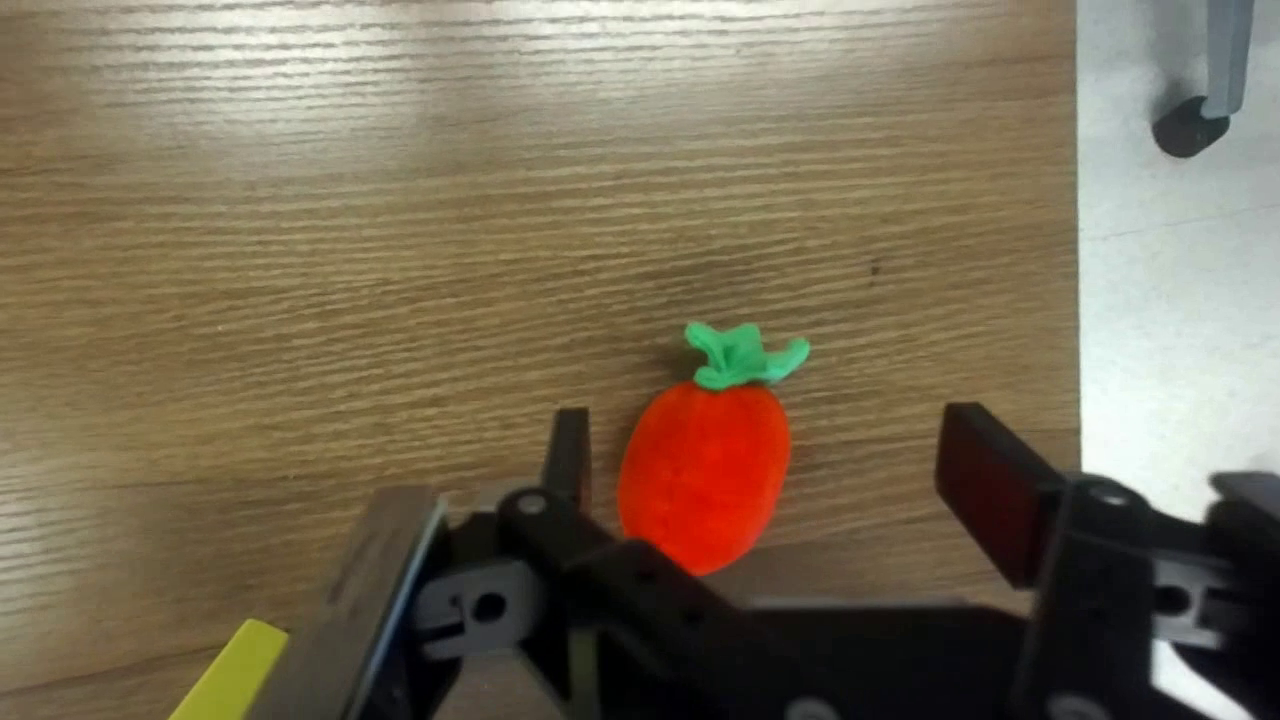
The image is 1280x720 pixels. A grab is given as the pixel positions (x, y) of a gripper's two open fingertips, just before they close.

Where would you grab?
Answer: [[605, 393], [803, 460]]

